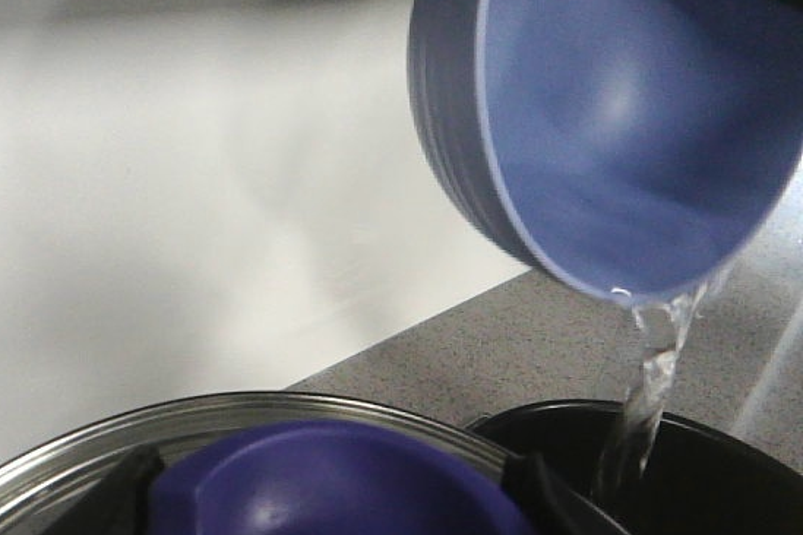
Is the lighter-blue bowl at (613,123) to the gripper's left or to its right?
right
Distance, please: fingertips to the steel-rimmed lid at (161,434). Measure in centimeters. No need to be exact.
About 7 cm from the steel-rimmed lid at (161,434).
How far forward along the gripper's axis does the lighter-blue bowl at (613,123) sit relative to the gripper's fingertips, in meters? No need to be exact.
0.16 m in the pointing direction.
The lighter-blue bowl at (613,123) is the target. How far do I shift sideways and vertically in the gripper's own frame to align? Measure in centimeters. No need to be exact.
Go 10 cm right and 4 cm up.
